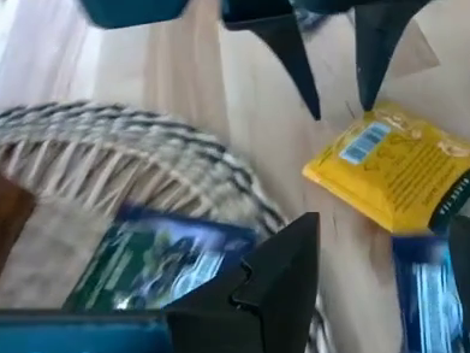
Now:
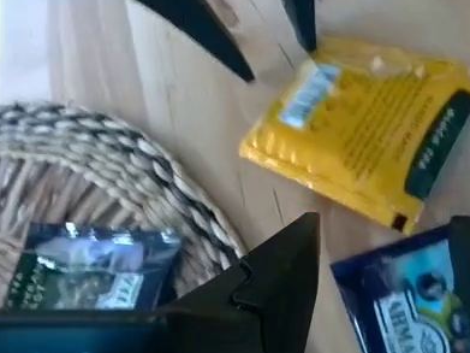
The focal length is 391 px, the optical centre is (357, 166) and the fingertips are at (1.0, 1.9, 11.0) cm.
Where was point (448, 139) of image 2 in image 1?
[463, 197]
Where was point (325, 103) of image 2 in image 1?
[376, 151]
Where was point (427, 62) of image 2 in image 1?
[453, 141]
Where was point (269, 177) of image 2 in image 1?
[329, 198]
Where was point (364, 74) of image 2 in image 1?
[408, 138]
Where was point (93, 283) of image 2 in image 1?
[176, 258]
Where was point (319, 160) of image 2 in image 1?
[368, 192]
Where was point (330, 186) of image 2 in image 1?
[375, 212]
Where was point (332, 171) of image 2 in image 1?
[377, 201]
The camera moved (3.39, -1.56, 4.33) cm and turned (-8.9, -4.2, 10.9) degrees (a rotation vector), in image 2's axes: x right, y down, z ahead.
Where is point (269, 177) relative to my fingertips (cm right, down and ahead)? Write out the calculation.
Match in image 1: (329, 198)
Lens distortion: small
Corrected for the turn = (329, 198) rotated by (8.9, 4.2, -10.9) degrees = (358, 139)
Shift in x = 358 - 269 = 89 px
Pixels from centre = 358 - 357 = 1 px
Depth = (focal length * move right - pixels from centre * move ahead) / shift = (391 * 3.39 - 1 * 4.33) / 89 = (1325.49 - 4.33) / 89 = 1321.16 / 89 = 14.8 cm
Right of the camera = (x - centre x) * depth / focal length = (269 - 357) * 14.8 / 391 = -3.3 cm
Down from the camera = (y - centre y) * depth / focal length = (177 - 166) * 14.8 / 391 = 0.4 cm
Offset = (right, down, depth) - fingertips = (-3.3, 0.4, 14.8) - (1.0, 1.9, 11.0) = (-4.3, -1.5, 3.8) cm
Would closing now pinch that exact spot? no
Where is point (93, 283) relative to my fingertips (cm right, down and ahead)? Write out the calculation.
Match in image 1: (176, 258)
Lens distortion: small
Corrected for the turn = (176, 258) rotated by (8.9, 4.2, -10.9) degrees = (228, 222)
Shift in x = 228 - 93 = 135 px
Pixels from centre = 228 - 357 = -129 px
Depth = (focal length * move right - pixels from centre * move ahead) / shift = (391 * 3.39 - (-129) * 4.33) / 135 = (1325.49 - (-558.57)) / 135 = 1884.06 / 135 = 14.0 cm
Right of the camera: about -9.6 cm
Down from the camera: about 4.3 cm
Offset = (right, down, depth) - fingertips = (-9.6, 4.3, 14.0) - (1.0, 1.9, 11.0) = (-10.6, 2.4, 3.0) cm
Would closing now pinch that exact spot? no
